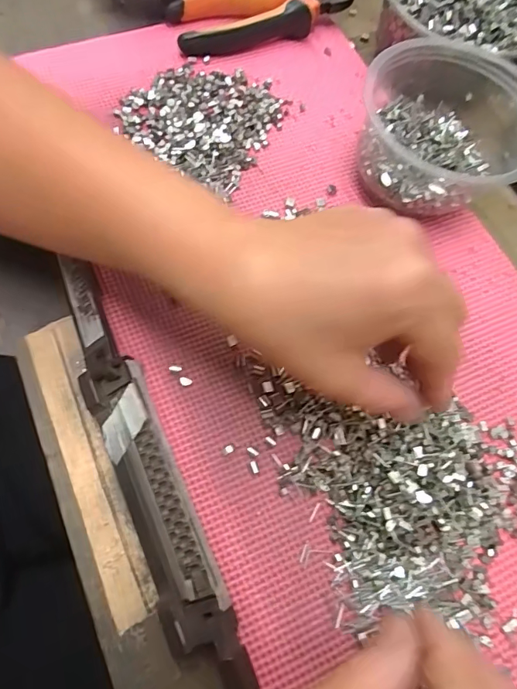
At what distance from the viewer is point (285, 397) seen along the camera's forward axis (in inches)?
10.27

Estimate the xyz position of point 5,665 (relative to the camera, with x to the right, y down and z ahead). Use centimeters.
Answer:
(-20.6, 26.1, 33.1)

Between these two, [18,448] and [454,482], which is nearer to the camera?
[454,482]

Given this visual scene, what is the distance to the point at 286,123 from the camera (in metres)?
0.337

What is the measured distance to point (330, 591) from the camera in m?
0.233

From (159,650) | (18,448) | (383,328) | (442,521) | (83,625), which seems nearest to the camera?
(383,328)

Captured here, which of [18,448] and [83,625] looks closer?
[83,625]

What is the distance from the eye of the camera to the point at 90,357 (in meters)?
0.239

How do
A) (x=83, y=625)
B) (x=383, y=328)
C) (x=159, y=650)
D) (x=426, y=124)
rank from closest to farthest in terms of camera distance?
(x=383, y=328)
(x=159, y=650)
(x=426, y=124)
(x=83, y=625)

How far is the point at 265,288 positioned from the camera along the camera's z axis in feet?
0.577

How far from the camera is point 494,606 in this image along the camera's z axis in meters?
0.242

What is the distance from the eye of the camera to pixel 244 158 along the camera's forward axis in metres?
0.315

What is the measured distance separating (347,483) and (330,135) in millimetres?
256

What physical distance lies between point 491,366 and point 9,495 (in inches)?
16.41

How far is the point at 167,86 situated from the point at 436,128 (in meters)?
0.196

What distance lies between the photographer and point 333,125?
34.7cm

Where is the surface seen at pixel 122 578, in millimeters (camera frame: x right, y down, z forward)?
(-74, 125, 226)

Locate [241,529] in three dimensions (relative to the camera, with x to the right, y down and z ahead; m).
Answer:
(-0.011, 0.099, 0.235)

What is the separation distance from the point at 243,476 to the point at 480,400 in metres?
0.154

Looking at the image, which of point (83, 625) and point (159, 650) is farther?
point (83, 625)

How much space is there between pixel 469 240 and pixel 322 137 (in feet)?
0.432

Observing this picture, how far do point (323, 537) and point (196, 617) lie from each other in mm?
77

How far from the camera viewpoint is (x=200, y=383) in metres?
0.257
